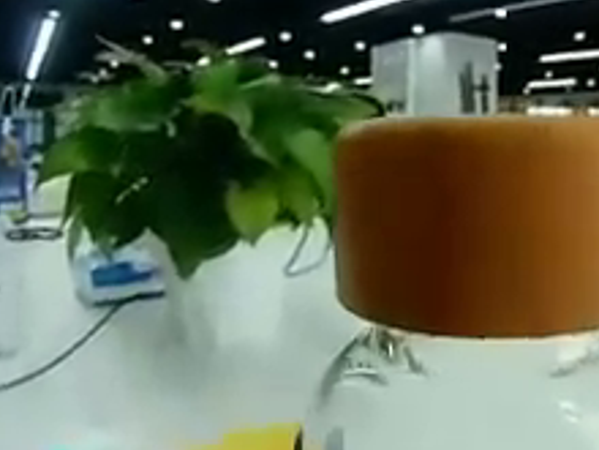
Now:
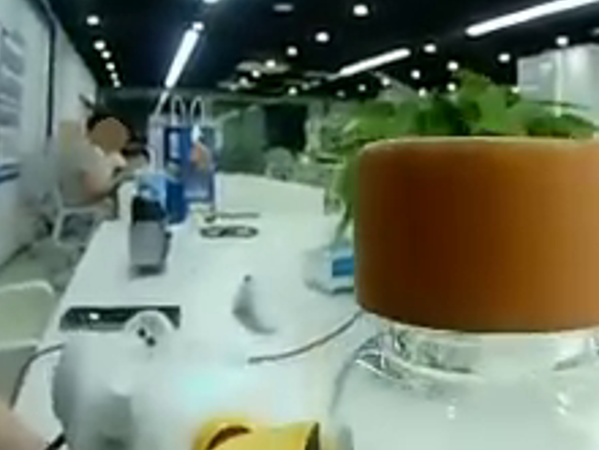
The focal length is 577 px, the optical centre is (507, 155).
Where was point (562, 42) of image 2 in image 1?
[417, 30]
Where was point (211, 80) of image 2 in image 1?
[70, 72]
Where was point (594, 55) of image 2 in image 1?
[451, 44]
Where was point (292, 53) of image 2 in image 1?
[148, 41]
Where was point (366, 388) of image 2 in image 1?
moved
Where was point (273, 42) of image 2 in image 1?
[129, 30]
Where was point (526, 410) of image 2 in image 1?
moved
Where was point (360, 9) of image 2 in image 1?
out of view
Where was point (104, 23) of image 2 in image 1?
out of view
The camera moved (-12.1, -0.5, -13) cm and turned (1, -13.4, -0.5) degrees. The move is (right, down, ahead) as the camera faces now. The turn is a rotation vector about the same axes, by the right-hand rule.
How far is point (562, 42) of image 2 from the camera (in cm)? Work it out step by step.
Match in image 1: (417, 30)
Lens distortion: small
With the camera's turn undone = (417, 30) rotated by (-1, 13.4, 0.5) degrees = (554, 41)
Parallax in x = 554 - 562 = -8 px, too small to triangulate
Estimated depth ~ 547.6 cm
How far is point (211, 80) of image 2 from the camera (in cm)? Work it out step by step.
Match in image 1: (70, 72)
Lens distortion: too large to triangulate
Estimated depth ~ 541.7 cm
